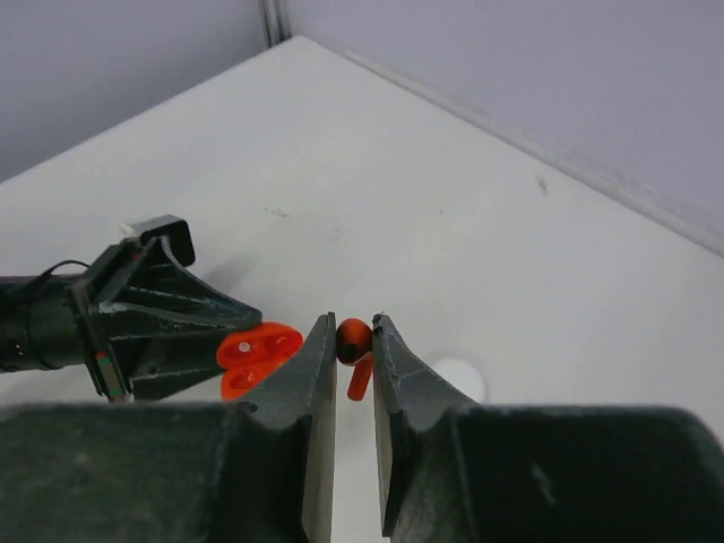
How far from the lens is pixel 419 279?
42.2 cm

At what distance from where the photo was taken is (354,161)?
51.7cm

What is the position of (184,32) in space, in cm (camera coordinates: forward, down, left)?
(60.4, -33.3, 24.5)

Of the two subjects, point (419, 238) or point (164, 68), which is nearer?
point (419, 238)

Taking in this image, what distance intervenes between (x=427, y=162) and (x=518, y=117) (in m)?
0.117

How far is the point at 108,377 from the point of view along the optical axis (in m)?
0.242

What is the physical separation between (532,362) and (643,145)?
24.7cm

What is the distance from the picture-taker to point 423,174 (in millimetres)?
504

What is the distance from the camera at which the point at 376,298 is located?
1.345 ft

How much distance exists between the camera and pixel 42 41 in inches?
19.47

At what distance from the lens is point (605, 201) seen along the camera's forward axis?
479 mm

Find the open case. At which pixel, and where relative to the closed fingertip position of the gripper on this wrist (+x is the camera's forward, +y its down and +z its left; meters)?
(257, 348), offset (0.091, 0.025, 0.055)

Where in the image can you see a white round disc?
[457, 379]

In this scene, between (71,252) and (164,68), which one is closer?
(71,252)

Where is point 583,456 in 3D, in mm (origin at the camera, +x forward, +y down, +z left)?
(32, 13, -16)

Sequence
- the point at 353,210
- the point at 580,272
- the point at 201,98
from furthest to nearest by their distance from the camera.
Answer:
the point at 201,98 > the point at 353,210 > the point at 580,272

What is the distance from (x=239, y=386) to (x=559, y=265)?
0.332m

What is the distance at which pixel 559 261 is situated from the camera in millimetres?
434

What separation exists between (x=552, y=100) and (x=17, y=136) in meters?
0.626

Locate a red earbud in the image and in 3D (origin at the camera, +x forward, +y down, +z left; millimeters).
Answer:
(354, 338), at (140, 21, 2)
